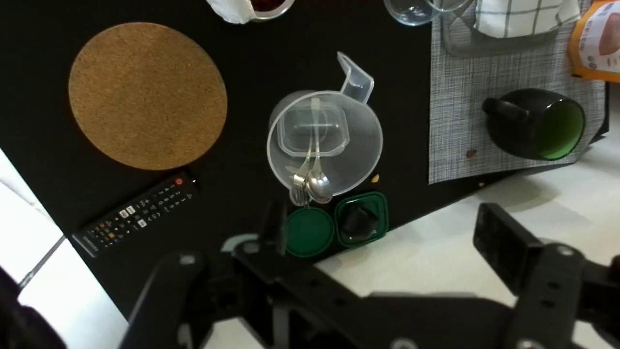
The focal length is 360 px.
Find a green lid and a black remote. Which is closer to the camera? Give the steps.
Green lid: at (311, 228), depth ~ 56.6 cm
Black remote: at (136, 214), depth ~ 48.9 cm
Compare the depths: 48.9 < 56.6
Closer: black remote
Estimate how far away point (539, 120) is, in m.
0.486
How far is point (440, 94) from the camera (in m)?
0.548
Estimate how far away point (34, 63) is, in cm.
41.2
